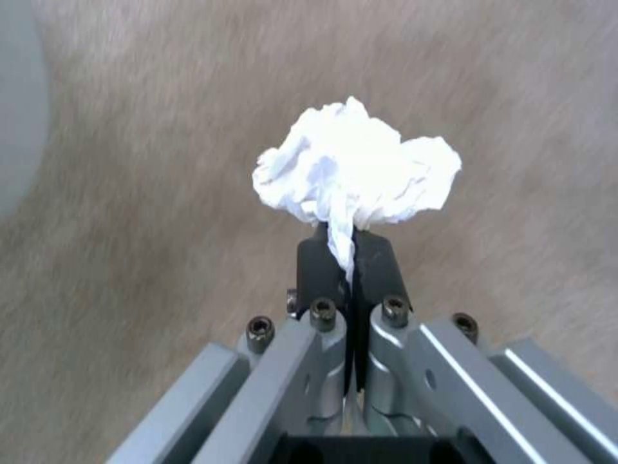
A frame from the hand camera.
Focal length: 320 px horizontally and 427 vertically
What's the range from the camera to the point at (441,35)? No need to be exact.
0.48 metres
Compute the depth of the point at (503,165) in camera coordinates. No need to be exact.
0.40 metres
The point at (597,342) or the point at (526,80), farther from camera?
the point at (526,80)
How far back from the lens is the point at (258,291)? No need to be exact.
0.37 metres
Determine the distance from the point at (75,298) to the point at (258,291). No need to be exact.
0.23 metres
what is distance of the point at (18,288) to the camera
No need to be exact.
0.40 metres
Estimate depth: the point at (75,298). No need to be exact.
0.39 metres
